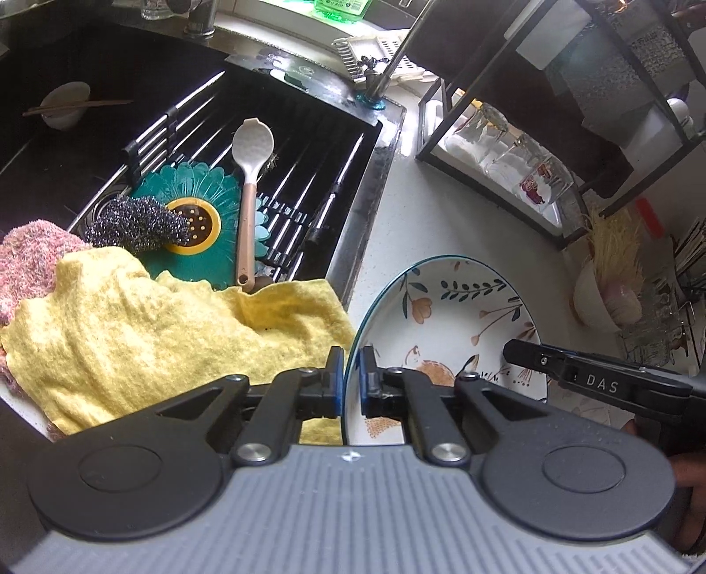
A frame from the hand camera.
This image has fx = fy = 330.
| real distance the flowered plate at (446, 318) to the white spoon at (252, 146) | 30 centimetres |
| the yellow cloth at (155, 327) observed depth | 18 centimetres |
| distance camera to the sink at (375, 146) | 38 centimetres |
| camera-to-steel scourer at (137, 223) distance | 26 centimetres |
| the spot at pixel (475, 54) camera range | 32 centimetres |
| farther item, the spot at pixel (331, 451) vs the white spoon at (252, 146) | The white spoon at (252, 146) |
